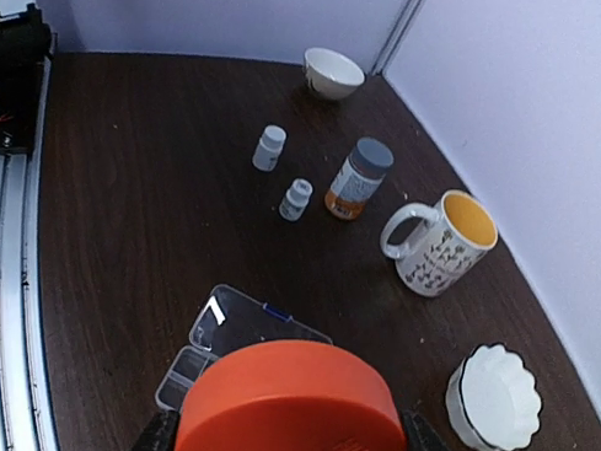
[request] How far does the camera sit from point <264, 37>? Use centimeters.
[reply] ~78.5 centimeters.
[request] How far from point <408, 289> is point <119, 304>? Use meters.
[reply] ~0.353 meters.
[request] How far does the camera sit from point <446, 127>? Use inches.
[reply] ~31.9 inches.
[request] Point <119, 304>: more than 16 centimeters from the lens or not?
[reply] Yes.
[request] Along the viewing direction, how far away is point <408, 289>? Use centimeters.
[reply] ~53.2 centimeters.
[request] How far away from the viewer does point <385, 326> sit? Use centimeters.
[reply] ~48.2 centimeters.
